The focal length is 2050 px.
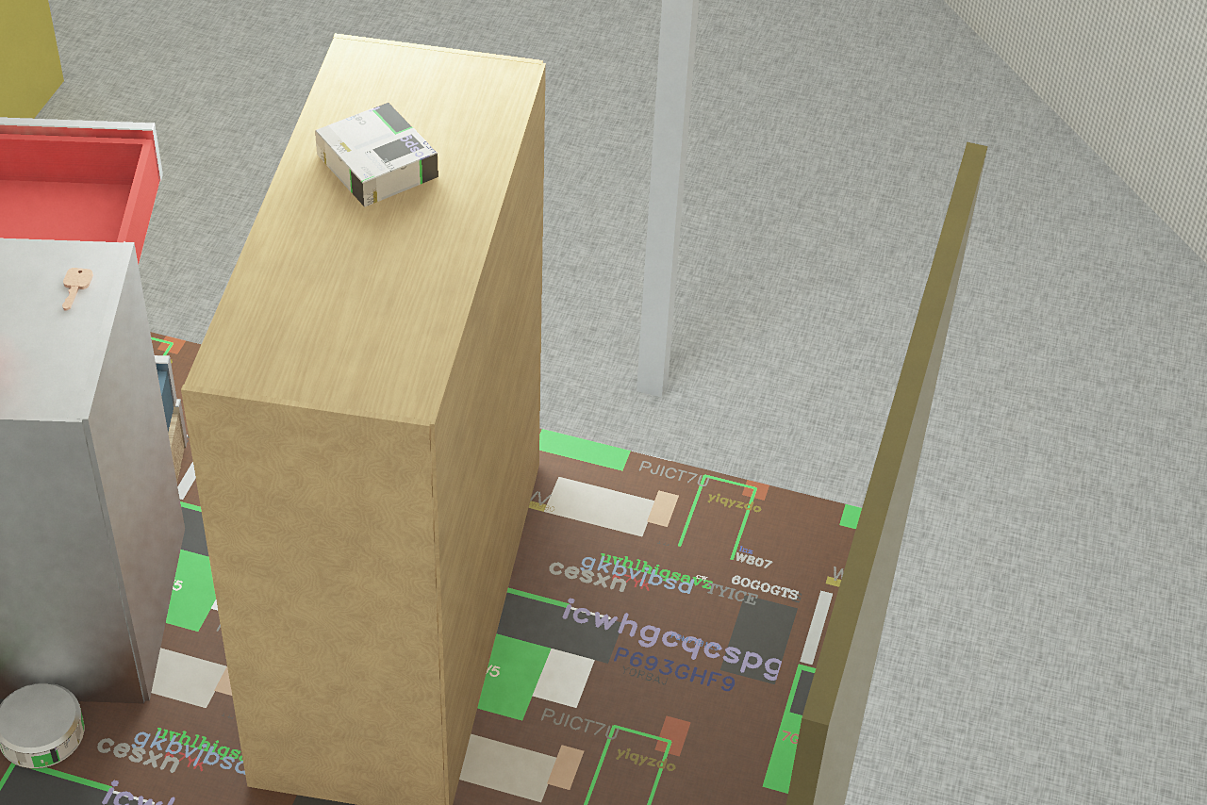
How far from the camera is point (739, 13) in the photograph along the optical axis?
4.177 meters

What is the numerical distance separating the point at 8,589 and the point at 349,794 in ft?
1.261

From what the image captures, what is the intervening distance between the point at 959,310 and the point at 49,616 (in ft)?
6.588

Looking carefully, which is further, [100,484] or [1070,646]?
[1070,646]

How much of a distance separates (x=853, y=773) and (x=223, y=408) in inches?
60.81

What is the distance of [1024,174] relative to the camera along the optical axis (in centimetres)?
385.6

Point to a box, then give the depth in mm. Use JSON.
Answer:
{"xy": [376, 154], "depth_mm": 1790}

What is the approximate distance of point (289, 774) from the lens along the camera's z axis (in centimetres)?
201.2

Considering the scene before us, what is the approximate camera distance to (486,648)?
2115 mm

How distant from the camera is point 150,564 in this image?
2.087m

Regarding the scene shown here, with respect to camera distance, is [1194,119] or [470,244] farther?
[1194,119]

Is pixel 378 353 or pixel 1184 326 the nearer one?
pixel 378 353

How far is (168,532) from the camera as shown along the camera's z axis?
2173 millimetres

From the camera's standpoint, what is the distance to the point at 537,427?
2.284 meters

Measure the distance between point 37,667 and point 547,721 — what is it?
20.36 inches

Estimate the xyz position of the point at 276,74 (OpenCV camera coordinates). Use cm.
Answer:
(-63.5, -63.7, 398.8)

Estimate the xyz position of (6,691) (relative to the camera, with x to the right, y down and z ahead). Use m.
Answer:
(-0.609, 0.295, 2.094)

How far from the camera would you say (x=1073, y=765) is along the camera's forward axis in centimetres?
295.0
